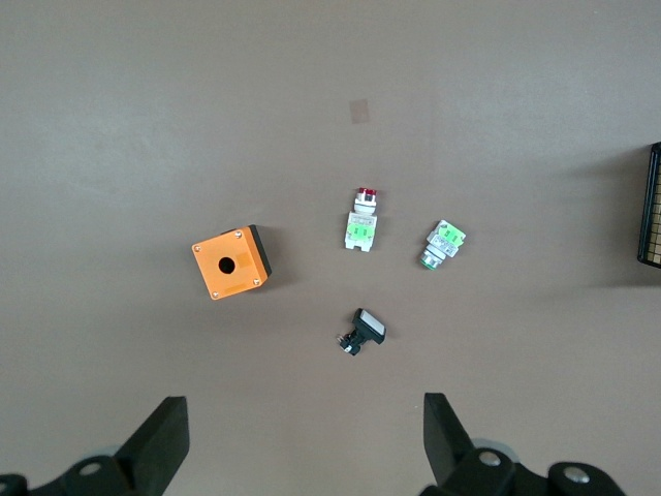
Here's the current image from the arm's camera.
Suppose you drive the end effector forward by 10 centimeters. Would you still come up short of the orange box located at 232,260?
Yes
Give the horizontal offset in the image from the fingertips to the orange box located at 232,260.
It's 12.2 centimeters left.
